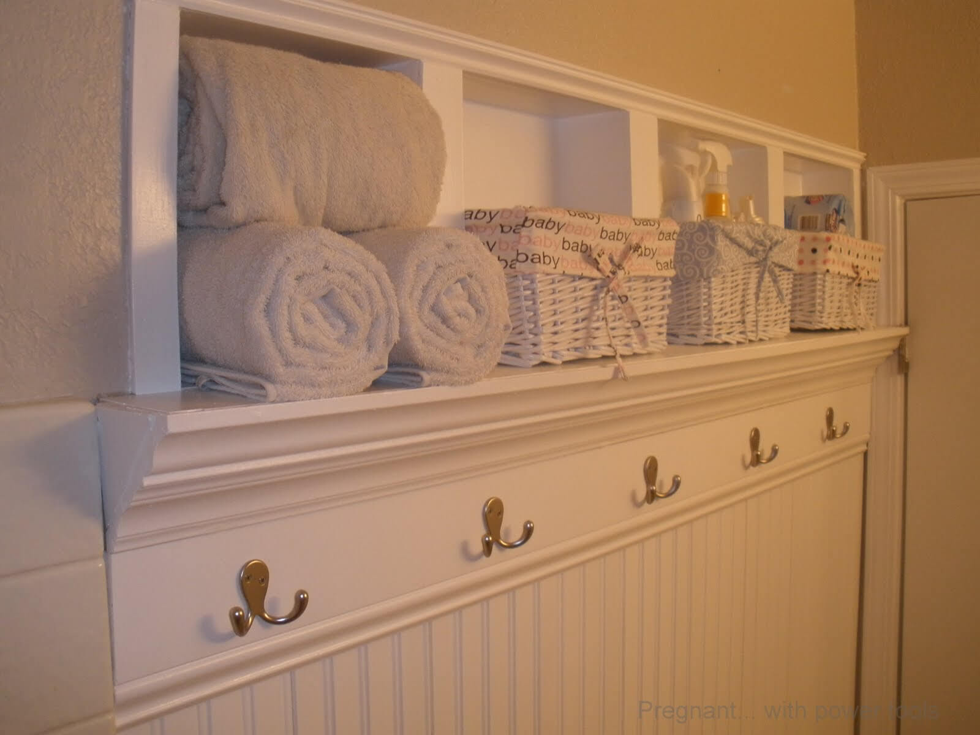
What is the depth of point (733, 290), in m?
1.13
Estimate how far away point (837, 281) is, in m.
1.37
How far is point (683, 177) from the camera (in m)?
1.28
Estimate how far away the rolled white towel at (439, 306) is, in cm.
67.0
